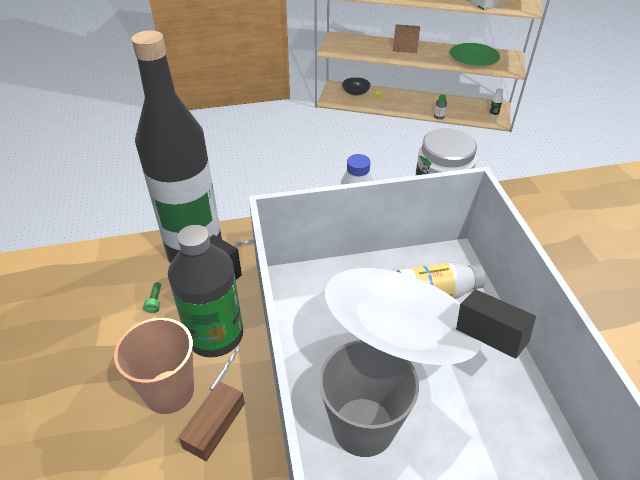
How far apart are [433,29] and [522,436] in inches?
112.78

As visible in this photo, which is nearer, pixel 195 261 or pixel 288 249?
pixel 195 261

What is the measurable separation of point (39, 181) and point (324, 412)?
190.7 centimetres

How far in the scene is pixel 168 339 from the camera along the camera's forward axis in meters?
0.588

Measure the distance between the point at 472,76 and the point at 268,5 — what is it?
106.4 centimetres

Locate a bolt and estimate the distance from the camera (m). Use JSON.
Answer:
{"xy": [153, 299], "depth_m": 0.672}

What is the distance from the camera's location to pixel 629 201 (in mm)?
830

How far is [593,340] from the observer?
513mm

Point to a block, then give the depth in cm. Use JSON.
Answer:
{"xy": [495, 323], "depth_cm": 53.2}

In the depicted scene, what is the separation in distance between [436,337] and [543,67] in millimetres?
2583

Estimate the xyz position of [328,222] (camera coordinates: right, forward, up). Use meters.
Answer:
(0.011, 0.697, 0.022)

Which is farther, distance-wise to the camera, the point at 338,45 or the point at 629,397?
the point at 338,45

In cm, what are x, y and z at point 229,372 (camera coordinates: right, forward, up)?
(-10.1, 62.2, -14.8)

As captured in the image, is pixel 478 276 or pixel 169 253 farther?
pixel 169 253

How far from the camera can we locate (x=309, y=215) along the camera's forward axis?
2.238ft

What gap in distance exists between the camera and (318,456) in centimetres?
55.1

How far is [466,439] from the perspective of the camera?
1.850 feet

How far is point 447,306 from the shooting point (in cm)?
61.0

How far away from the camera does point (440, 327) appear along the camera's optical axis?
1.914 feet
